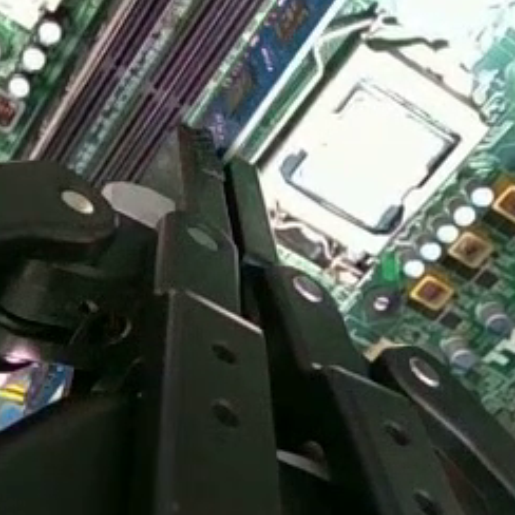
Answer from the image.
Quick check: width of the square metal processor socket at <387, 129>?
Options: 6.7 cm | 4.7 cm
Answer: 4.7 cm
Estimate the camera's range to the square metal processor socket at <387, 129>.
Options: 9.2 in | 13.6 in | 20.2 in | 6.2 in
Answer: 9.2 in
